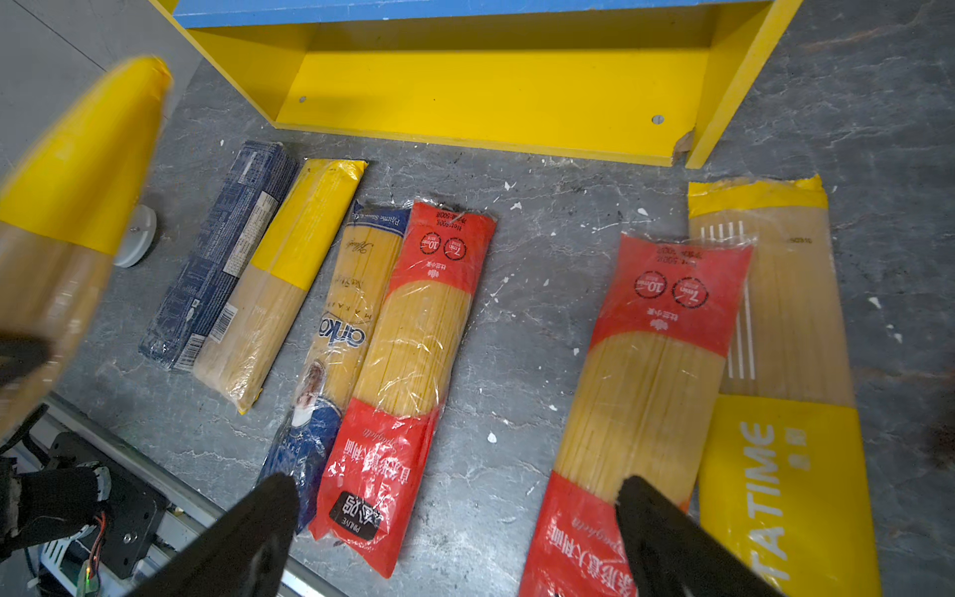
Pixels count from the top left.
Input: The gripper needs to line up with the red-ended bag at (650, 372); what side-to-side move does that take in centimetres? Tell me briefly.
Output: About 13.6 centimeters to the right, I think.
Input: How far apart sideways are the gripper tips and the dark blue box at (222, 252), and in what direction in centimetres? Tell me briefly.
Output: Around 25.7 centimeters to the left.
Input: Depth of the red-ended bag at (650, 372) from the viewer in centimetres? Tell me briefly.
Output: The red-ended bag at (650, 372) sits about 22.9 centimeters away.
